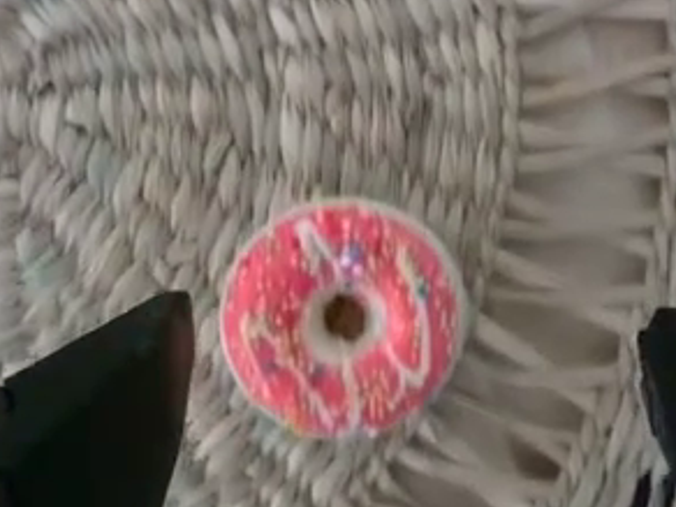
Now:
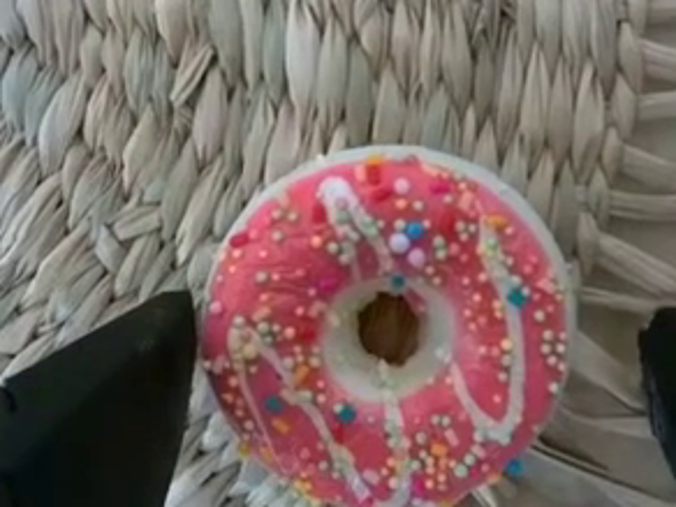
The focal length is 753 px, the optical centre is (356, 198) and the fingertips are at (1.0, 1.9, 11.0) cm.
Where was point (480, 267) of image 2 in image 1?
[398, 274]
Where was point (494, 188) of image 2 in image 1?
[407, 224]
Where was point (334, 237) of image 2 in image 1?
[305, 259]
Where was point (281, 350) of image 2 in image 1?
[274, 332]
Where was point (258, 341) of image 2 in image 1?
[258, 327]
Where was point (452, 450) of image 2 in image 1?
[386, 392]
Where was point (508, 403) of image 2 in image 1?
[420, 361]
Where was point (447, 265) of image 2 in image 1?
[377, 274]
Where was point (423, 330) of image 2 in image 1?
[368, 316]
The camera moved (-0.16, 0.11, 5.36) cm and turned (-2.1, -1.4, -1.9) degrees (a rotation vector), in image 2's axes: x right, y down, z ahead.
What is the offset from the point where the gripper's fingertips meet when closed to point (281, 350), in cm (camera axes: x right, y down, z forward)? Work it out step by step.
Match in image 1: (274, 332)
Lens distortion: small
Without the rotation = (274, 332) rotated by (2.1, 1.4, 1.9) degrees = (289, 301)
Parallax in y = 301 - 350 = -49 px
Pixels from centre = 301 - 198 = 103 px
Depth = (focal length * move down - pixels from centre * move ahead) / parallax = (753 * 0.11 - 103 * 5.36) / (-49) = (82.83 - 552.08) / (-49) = -469.25 / (-49) = 9.6 cm
Right of the camera = (x - centre x) * depth / focal length = (281 - 356) * 9.6 / 753 = -1.0 cm
Down from the camera = (y - centre y) * depth / focal length = (350 - 198) * 9.6 / 753 = 1.9 cm
From the fingertips = (right, down, depth) - fingertips = (-1.0, 1.9, 9.6) - (1.0, 1.9, 11.0) = (-2.0, 0.0, -1.4) cm
Would closing now pinch that exact spot? yes
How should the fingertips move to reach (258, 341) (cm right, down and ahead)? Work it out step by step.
Match in image 1: (258, 327)
Lens distortion: small
Without the rotation = (258, 327) rotated by (2.1, 1.4, 1.9) degrees = (273, 295)
Parallax in y = 295 - 341 = -46 px
Pixels from centre = 295 - 198 = 97 px
Depth = (focal length * move down - pixels from centre * move ahead) / parallax = (753 * 0.11 - 97 * 5.36) / (-46) = (82.83 - 519.92) / (-46) = -437.09 / (-46) = 9.5 cm
Right of the camera = (x - centre x) * depth / focal length = (258 - 356) * 9.5 / 753 = -1.2 cm
Down from the camera = (y - centre y) * depth / focal length = (341 - 198) * 9.5 / 753 = 1.8 cm
From the fingertips = (right, down, depth) - fingertips = (-1.2, 1.8, 9.5) - (1.0, 1.9, 11.0) = (-2.2, -0.1, -1.5) cm
Would closing now pinch that exact spot? maybe
